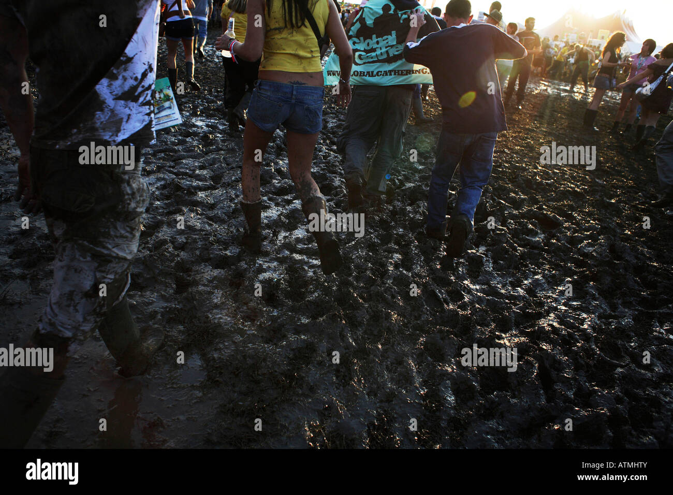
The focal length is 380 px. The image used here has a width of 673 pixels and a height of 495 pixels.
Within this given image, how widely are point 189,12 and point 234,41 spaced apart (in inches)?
181

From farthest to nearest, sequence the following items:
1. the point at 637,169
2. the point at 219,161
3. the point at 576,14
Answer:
the point at 576,14 > the point at 637,169 > the point at 219,161

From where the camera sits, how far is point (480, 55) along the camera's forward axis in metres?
3.01

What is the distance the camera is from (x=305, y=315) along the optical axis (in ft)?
8.24

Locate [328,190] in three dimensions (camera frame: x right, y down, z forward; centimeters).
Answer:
(-8, -63, 414)

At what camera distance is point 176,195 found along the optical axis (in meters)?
3.62

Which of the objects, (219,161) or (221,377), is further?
(219,161)

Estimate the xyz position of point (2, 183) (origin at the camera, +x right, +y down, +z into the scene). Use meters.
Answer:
(-2.99, -0.57, 3.38)

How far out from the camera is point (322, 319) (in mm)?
2484

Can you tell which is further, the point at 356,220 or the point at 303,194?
the point at 356,220

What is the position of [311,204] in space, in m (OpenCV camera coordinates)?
(-0.18, -0.31, 2.74)

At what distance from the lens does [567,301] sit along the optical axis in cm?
304

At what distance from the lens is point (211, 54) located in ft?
36.0

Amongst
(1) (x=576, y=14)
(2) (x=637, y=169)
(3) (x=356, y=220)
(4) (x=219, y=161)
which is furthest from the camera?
(1) (x=576, y=14)

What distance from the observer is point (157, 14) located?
1.47 m

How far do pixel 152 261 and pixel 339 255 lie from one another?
4.49 ft

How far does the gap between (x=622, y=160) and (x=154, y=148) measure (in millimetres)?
7587

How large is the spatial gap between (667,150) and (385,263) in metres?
4.49

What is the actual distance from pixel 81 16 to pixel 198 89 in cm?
628

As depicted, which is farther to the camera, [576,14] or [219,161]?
[576,14]

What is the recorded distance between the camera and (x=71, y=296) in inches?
56.2

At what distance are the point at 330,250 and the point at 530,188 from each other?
11.7 feet

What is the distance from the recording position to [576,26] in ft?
141
